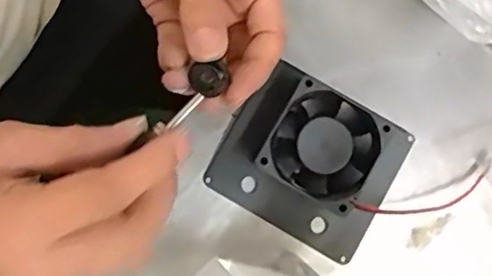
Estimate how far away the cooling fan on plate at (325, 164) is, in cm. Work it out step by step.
Edges: (234, 117), (382, 202)
Actual size ≈ 9.9 cm
Size in pixels = √((382 − 234)² + (202 − 117)²) = 171 px
Focal length ≈ 570 px
Distance from the camera = focal length × actual size / size in pixels = 570 × 9.9 / 171 = 33.0 cm
